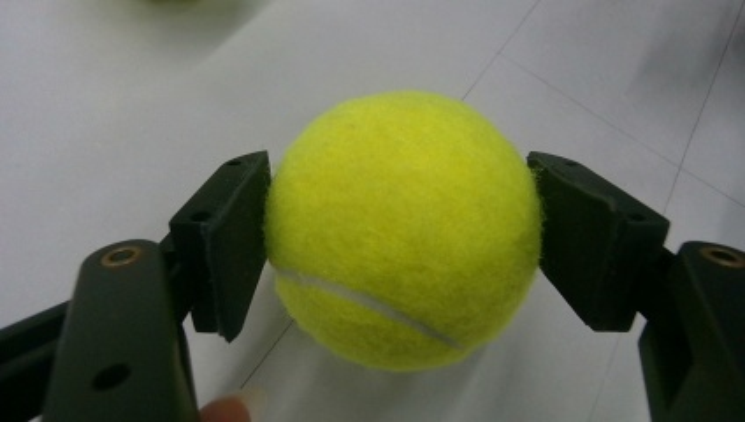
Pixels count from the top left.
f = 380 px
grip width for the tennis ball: 0.066 m.
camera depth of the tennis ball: 0.076 m.
